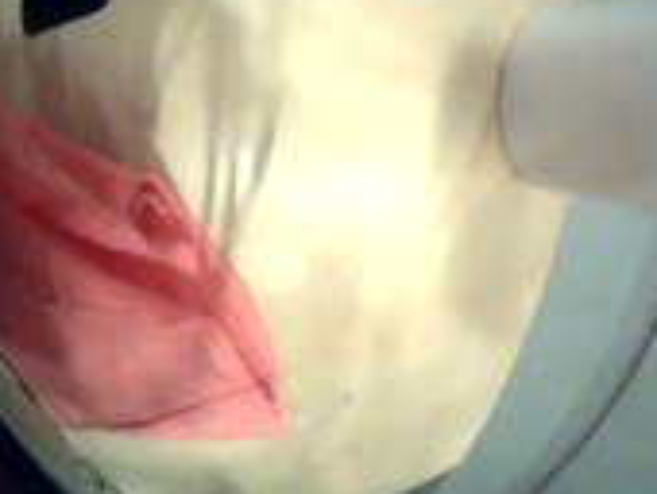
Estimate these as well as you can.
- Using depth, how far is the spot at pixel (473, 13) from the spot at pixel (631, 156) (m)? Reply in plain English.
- Straight-line distance, the spot at pixel (473, 13) to the spot at pixel (631, 156): 0.138 meters.
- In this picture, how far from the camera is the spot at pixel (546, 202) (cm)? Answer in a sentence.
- The z-distance from the camera to the spot at pixel (546, 202) is 24.4 centimeters.
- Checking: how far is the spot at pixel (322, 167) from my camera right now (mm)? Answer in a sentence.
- The spot at pixel (322, 167) lies at roughly 146 millimeters from the camera.
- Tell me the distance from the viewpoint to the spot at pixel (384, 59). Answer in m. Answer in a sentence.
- Looking through the camera, the spot at pixel (384, 59) is about 0.127 meters away.
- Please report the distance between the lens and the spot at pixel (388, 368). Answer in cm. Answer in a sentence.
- The depth of the spot at pixel (388, 368) is 24.5 centimeters.
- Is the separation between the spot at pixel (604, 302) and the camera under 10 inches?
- no
